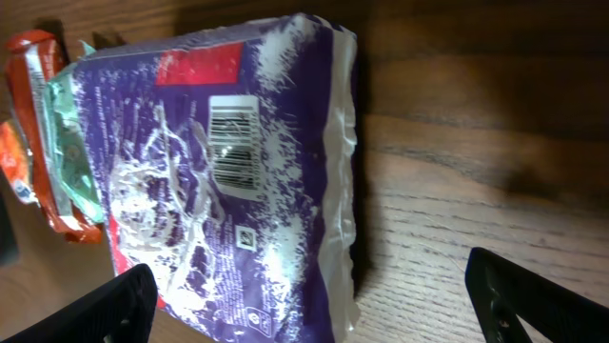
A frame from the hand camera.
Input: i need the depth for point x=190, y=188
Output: 11 centimetres.
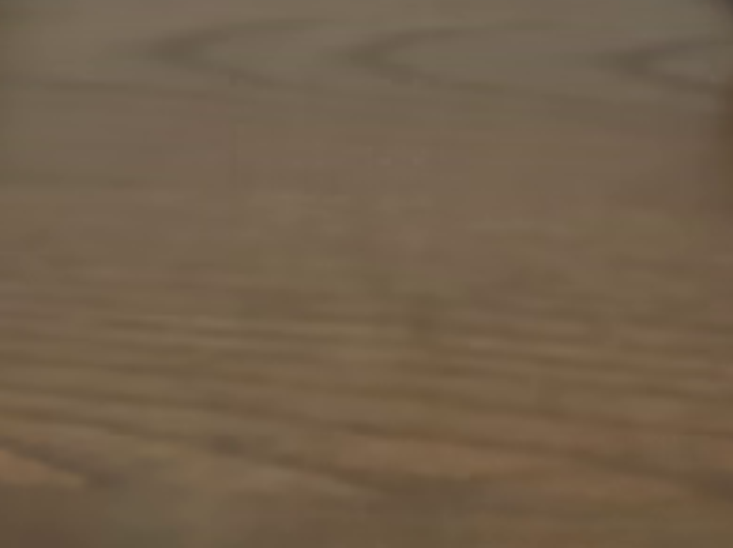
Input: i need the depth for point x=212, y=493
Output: 32 centimetres.
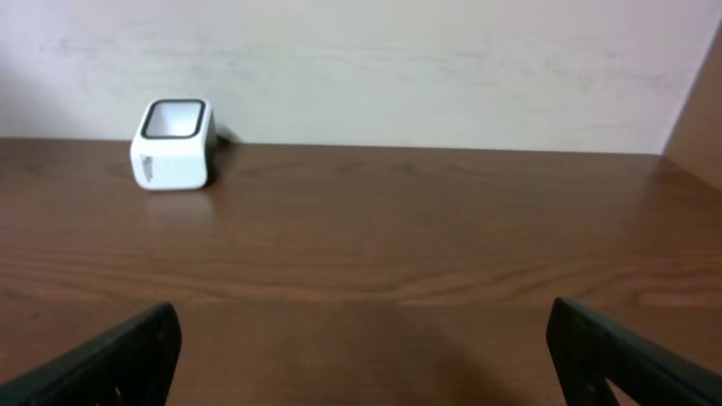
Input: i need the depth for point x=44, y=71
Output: 55 centimetres.
